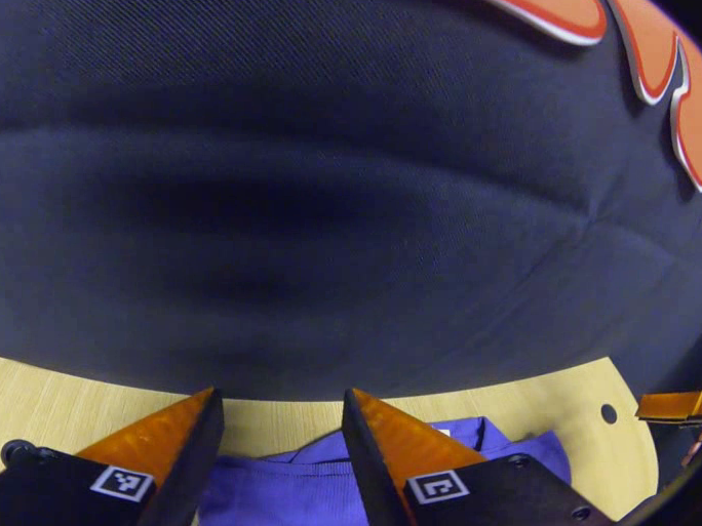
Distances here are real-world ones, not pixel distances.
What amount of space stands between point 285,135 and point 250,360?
0.686 feet

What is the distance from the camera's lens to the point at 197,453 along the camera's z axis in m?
0.091

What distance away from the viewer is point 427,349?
0.271 m

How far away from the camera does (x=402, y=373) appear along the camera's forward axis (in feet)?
1.023

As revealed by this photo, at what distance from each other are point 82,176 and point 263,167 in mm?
85

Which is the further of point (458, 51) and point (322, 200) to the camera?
point (322, 200)

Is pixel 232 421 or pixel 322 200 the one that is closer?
pixel 322 200

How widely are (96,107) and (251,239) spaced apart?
0.102 m

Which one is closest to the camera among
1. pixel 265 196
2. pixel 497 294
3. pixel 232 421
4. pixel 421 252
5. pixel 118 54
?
pixel 118 54

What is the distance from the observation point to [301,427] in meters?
0.323

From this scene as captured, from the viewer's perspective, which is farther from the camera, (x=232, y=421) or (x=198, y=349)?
(x=232, y=421)

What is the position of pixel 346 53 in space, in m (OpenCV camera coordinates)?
(0.003, -0.080, 0.091)

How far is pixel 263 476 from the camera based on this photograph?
254 mm

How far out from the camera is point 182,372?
26.1cm

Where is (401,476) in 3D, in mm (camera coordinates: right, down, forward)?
(19, 72, 79)

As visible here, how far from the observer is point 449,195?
149 mm

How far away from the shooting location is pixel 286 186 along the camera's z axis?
0.439ft

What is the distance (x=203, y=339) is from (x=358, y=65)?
0.723ft

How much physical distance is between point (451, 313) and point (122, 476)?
221 millimetres

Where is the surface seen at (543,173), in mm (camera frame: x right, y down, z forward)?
(104, -52, 146)

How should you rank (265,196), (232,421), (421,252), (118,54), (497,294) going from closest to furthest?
(118,54)
(265,196)
(421,252)
(497,294)
(232,421)

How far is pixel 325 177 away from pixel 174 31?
91 mm

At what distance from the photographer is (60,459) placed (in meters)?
0.047
